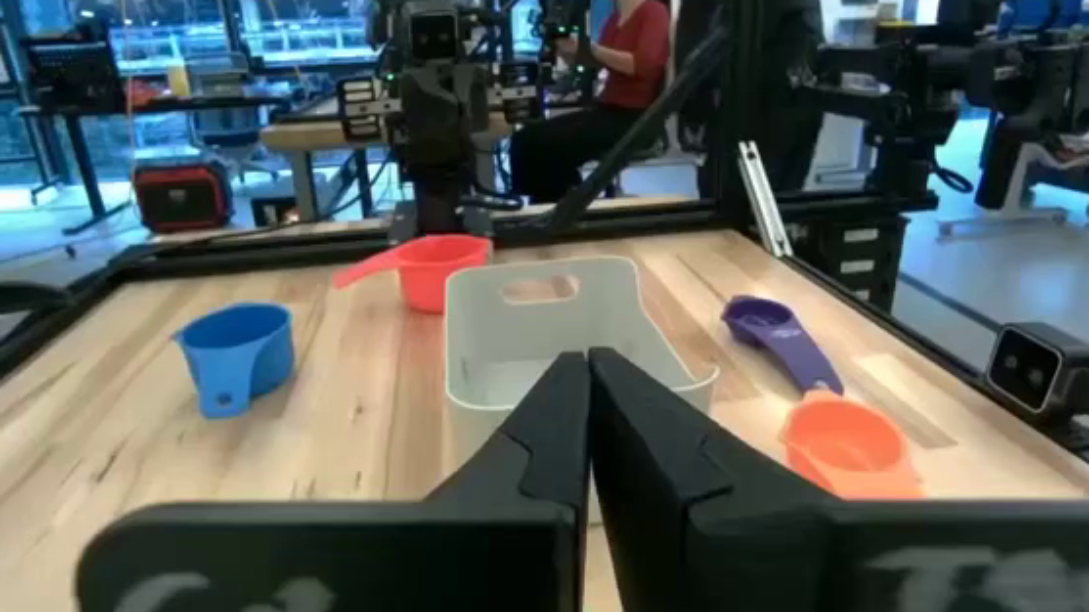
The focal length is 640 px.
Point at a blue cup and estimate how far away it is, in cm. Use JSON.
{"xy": [239, 370], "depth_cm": 43.7}
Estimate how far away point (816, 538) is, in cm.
3.8
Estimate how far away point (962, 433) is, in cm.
37.8
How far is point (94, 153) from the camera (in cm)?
385.0
